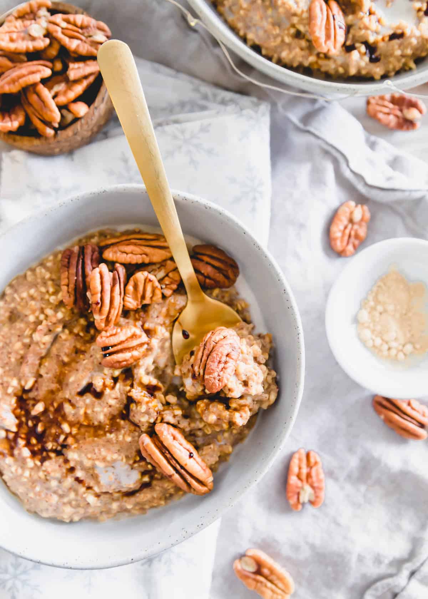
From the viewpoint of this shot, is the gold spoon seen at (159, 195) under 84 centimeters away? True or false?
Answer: true
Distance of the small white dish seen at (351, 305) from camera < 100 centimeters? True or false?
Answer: true
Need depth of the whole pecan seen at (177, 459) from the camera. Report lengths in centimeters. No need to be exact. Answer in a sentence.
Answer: It's about 38 centimeters away.
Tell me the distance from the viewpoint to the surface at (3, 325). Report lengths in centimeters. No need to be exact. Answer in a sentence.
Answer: Its depth is about 41 centimeters.
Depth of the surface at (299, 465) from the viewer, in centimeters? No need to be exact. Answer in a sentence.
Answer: Its depth is about 47 centimeters.
